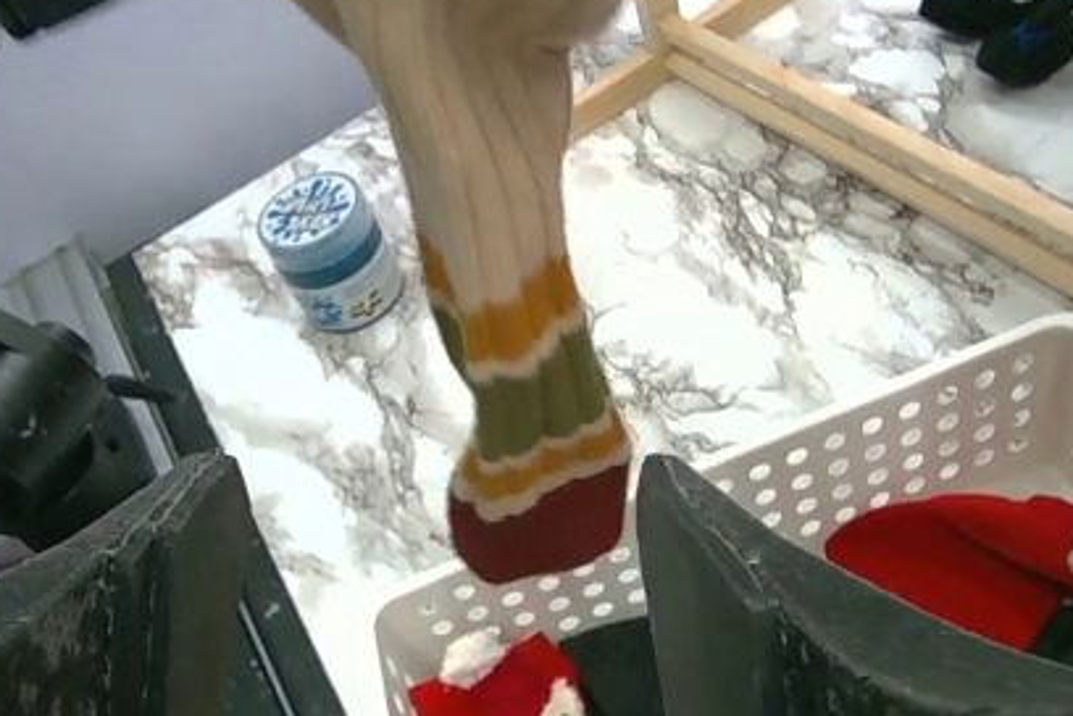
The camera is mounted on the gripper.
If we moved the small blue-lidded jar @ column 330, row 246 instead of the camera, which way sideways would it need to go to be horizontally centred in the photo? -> Right.
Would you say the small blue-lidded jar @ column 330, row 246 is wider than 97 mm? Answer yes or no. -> No.
